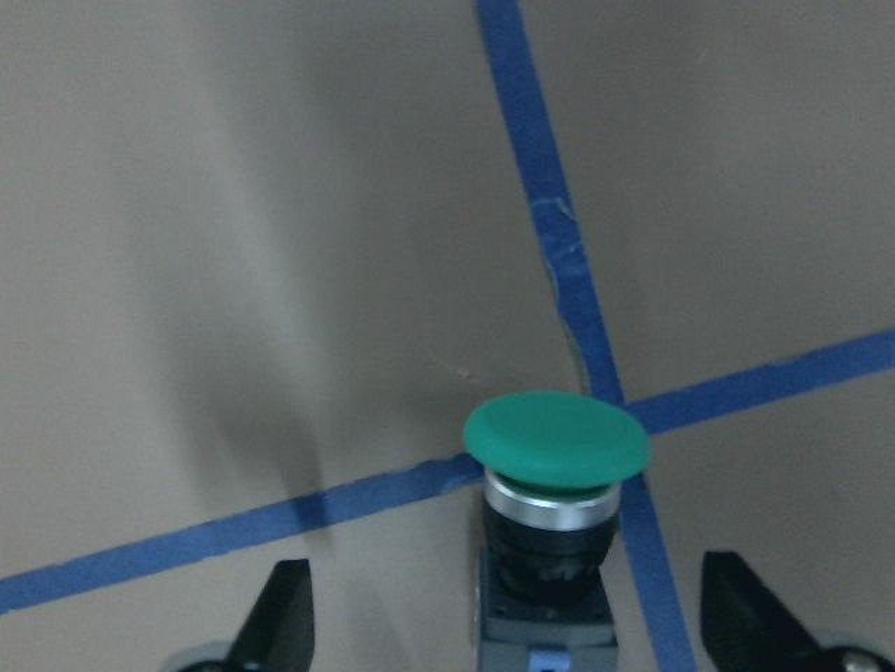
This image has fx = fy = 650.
end effector centering move for the green-capped button at (548, 440)	right 0.01m / up 0.04m
the green-capped button at (548, 440) depth estimate	0.13m
